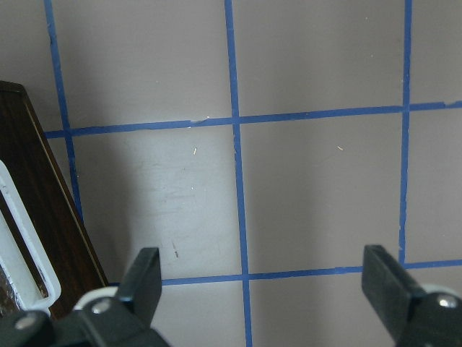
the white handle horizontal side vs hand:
left
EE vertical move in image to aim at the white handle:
down
